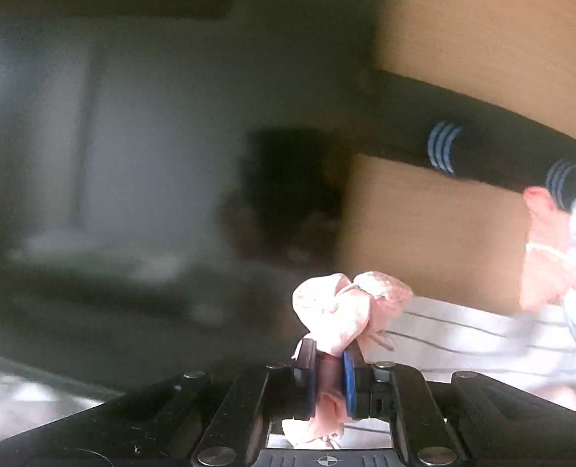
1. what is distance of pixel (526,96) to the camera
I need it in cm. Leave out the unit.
33.3
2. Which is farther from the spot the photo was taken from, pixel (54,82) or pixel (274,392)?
pixel (54,82)
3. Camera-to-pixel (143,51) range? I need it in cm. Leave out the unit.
32.2
